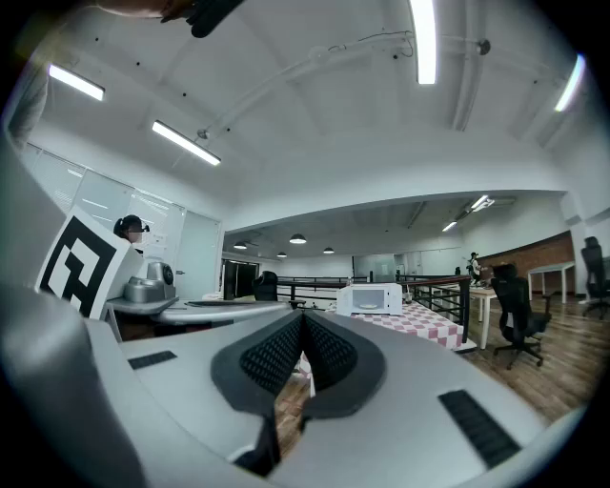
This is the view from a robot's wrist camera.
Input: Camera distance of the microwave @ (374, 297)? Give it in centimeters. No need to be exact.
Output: 122
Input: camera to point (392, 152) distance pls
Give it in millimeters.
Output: 1970
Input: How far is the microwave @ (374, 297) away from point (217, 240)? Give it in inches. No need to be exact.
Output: 139
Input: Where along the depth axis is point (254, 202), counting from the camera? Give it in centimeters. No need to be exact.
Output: 325
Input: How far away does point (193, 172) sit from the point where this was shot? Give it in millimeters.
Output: 2709
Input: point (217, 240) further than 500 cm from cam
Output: No
